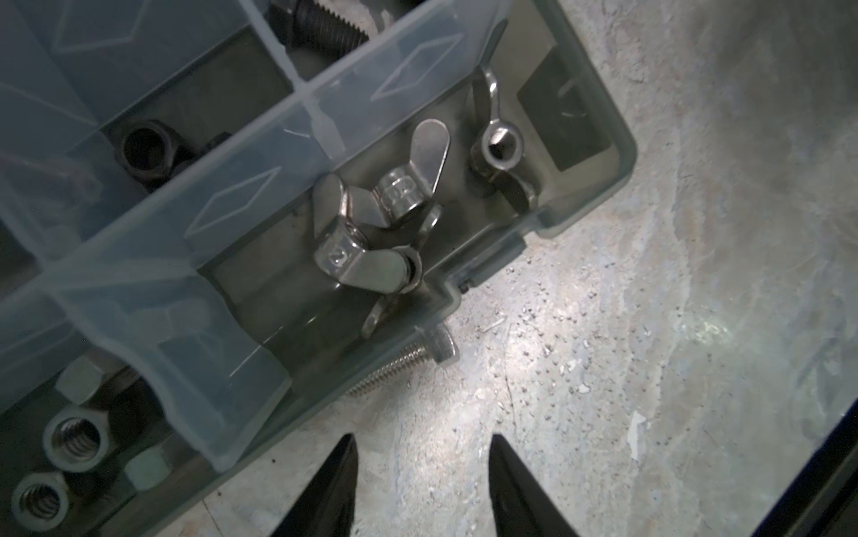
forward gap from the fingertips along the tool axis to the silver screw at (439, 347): 0.029 m
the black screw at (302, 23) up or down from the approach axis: up
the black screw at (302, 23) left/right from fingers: left 0.042 m
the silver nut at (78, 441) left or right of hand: left
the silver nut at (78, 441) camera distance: 0.119 m
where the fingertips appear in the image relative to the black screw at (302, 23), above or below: below
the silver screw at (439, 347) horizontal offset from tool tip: right 0.008 m
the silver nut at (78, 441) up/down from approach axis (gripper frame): down 0.020 m
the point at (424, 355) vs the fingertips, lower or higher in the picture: higher
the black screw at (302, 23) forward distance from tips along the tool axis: 0.076 m
